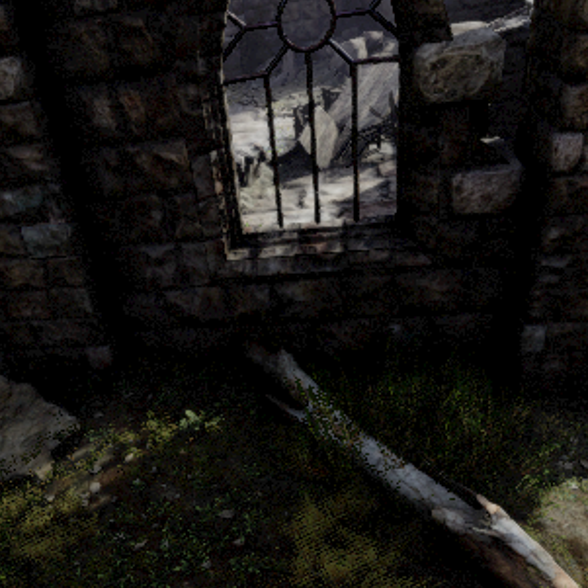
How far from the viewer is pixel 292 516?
4669mm

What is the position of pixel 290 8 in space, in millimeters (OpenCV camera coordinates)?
(-307, -7339, 18575)

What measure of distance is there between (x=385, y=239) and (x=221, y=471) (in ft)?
8.80

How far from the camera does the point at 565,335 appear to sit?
20.0ft

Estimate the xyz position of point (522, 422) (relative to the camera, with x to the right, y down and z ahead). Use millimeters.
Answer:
(2076, 1251, 5955)

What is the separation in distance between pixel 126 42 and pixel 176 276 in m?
2.04

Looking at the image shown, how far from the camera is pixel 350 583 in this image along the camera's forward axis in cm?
386

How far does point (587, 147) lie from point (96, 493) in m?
4.75

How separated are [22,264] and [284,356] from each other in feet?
8.71

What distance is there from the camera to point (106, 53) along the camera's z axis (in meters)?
5.34

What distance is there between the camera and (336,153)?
1205cm

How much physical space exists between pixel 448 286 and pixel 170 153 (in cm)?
284

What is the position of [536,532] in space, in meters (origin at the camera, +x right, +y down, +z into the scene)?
(1.77, 1.80, 4.62)

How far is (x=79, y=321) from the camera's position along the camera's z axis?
611cm

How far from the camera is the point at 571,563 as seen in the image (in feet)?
14.3

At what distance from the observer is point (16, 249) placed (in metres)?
5.76

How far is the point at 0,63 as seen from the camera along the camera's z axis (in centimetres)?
499
